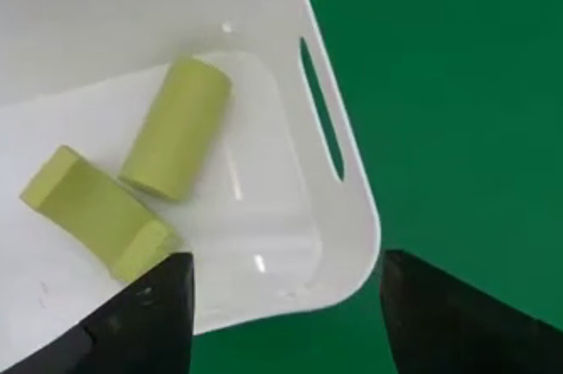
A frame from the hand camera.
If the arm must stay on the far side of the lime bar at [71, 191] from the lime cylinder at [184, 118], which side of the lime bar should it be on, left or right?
left
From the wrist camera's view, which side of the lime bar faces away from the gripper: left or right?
left
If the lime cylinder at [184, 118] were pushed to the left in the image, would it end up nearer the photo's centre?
no
